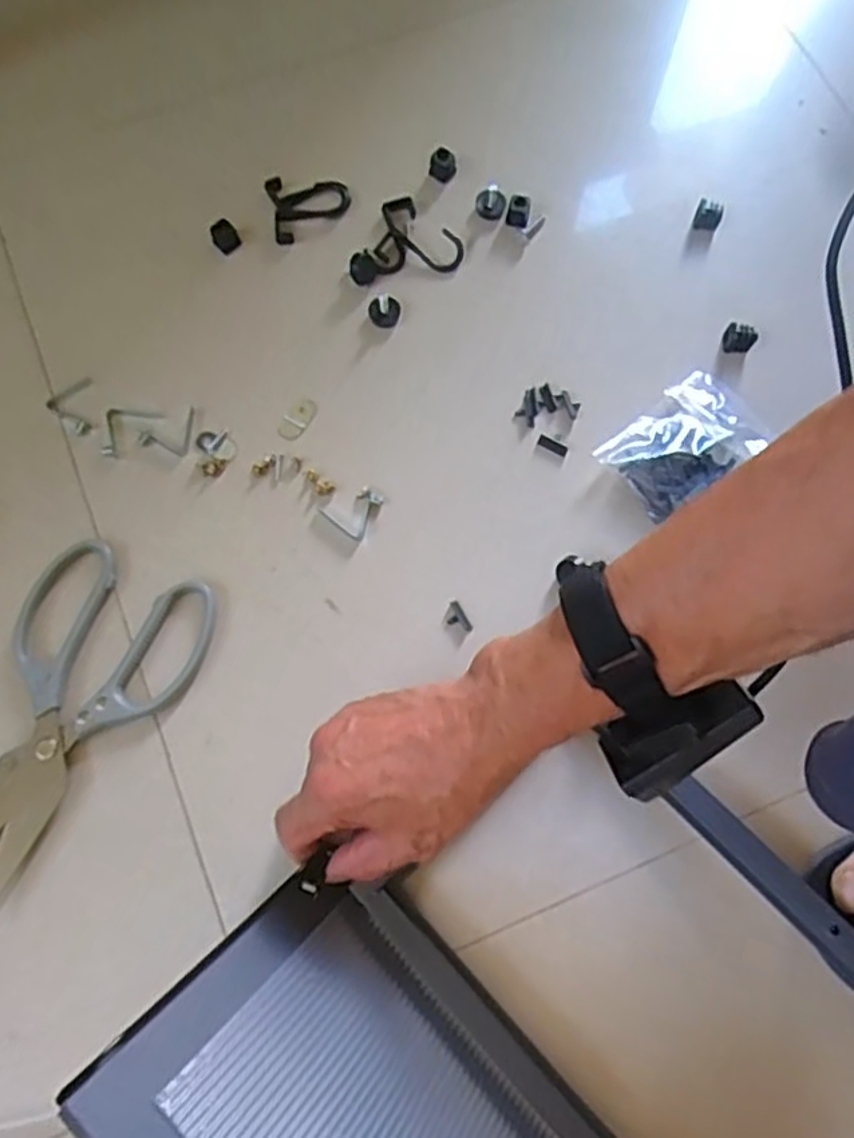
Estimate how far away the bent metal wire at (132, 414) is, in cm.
50.3
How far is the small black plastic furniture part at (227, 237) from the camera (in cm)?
55.0
